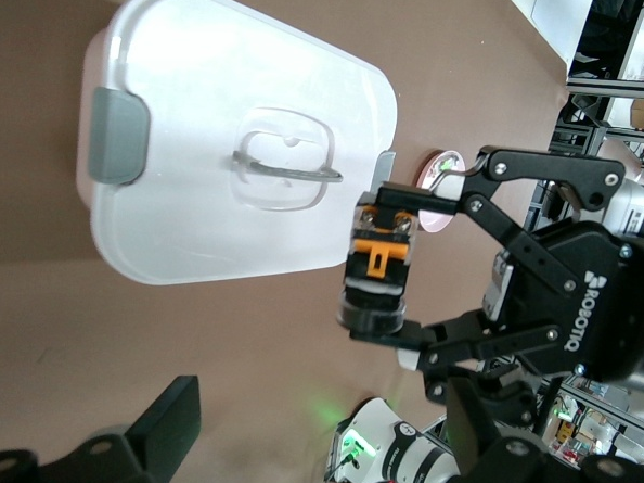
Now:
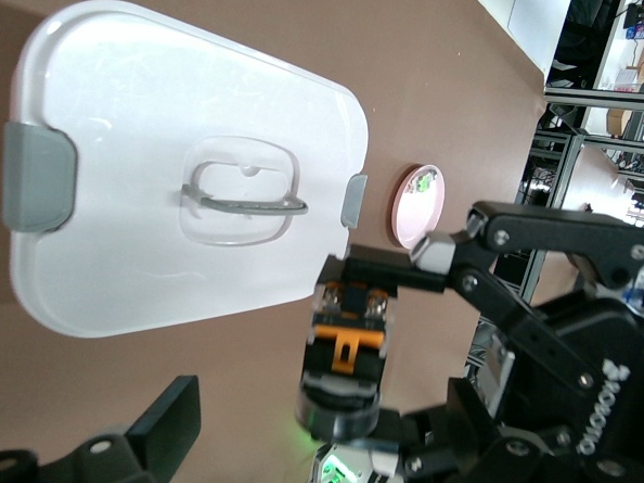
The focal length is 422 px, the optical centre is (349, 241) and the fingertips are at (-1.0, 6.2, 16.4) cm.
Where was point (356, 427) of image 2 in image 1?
[385, 324]
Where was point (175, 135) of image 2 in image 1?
[229, 105]
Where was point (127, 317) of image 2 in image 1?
[185, 268]
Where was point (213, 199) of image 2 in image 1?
[260, 163]
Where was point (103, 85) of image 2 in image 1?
[174, 57]
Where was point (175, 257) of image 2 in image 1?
[226, 217]
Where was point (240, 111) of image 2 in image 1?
[284, 85]
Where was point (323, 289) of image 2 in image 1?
[361, 211]
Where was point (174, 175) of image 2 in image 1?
[227, 141]
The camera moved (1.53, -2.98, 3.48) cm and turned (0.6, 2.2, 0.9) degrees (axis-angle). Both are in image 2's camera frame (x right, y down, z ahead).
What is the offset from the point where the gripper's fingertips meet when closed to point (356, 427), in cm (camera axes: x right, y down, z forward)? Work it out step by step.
Same point in image 1: (385, 324)
Lens distortion: small
Corrected for the turn = (385, 324) rotated by (-0.6, -2.2, -0.9) degrees = (370, 328)
Parallax in y = 328 − 427 = -99 px
Pixels from centre = 328 − 241 = 87 px
Depth = (focal length × move down − pixels from centre × move ahead) / parallax = (422 × (-2.98) − 87 × 3.48) / (-99) = (-1257.56 − 302.76) / (-99) = -1560.32 / (-99) = 15.8 cm
Right of the camera = (x − centre x) × depth / focal length = (356 − 349) × 15.8 / 422 = 0.3 cm
Down from the camera = (y − centre y) × depth / focal length = (427 − 241) × 15.8 / 422 = 7.0 cm
Offset = (right, down, depth) − fingertips = (0.3, 7.0, 15.8) − (-1.0, 6.2, 16.4) = (1.3, 0.8, -0.6) cm
Would closing now pinch that exact spot? yes
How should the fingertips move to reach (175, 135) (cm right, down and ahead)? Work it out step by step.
Same point in image 1: (229, 105)
Lens distortion: small
Corrected for the turn = (229, 105) rotated by (-0.6, -2.2, -0.9) degrees = (210, 110)
Parallax in x = 210 − 175 = 35 px
Pixels from centre = 210 − 349 = -139 px
Depth = (focal length × move right − pixels from centre × move ahead) / parallax = (422 × 1.53 − (-139) × 3.48) / 35 = (645.66 − (-483.72)) / 35 = 1129.38 / 35 = 32.3 cm
Right of the camera = (x − centre x) × depth / focal length = (175 − 349) × 32.3 / 422 = -13.3 cm
Down from the camera = (y − centre y) × depth / focal length = (135 − 241) × 32.3 / 422 = -8.1 cm
Offset = (right, down, depth) − fingertips = (-13.3, -8.1, 32.3) − (-1.0, 6.2, 16.4) = (-12.3, -14.3, 15.9) cm
Would closing now pinch that exact spot? no
